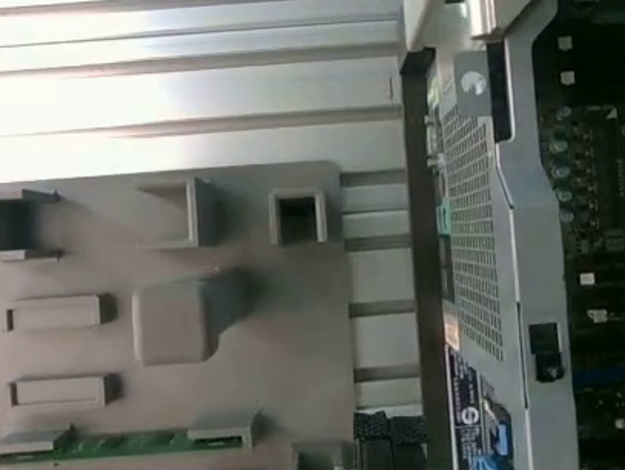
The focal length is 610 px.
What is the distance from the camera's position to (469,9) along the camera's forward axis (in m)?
0.213

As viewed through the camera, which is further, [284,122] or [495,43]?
[284,122]

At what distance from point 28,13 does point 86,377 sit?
0.226m

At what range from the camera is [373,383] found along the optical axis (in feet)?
1.218

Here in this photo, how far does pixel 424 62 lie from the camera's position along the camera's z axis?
32.8 centimetres

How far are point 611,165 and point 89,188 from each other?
31.1 centimetres

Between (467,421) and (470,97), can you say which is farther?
(467,421)

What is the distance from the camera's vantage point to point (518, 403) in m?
0.209

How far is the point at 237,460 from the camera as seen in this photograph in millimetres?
368

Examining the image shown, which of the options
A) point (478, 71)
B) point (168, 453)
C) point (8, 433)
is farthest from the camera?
point (8, 433)

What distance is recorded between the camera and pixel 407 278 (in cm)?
37.0

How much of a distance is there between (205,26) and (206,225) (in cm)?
12.6

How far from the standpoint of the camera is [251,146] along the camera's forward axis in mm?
374

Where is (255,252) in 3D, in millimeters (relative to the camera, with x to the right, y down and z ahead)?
(-33, 10, 368)

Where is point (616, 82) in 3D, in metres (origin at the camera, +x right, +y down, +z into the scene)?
(0.181, -0.091, 0.346)

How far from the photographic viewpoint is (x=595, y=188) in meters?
0.344

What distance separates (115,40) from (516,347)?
30.3cm

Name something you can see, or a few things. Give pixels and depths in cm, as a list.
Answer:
- computer case [507, 140]: 21.6 cm
- grey fixture [94, 261]: 37.1 cm
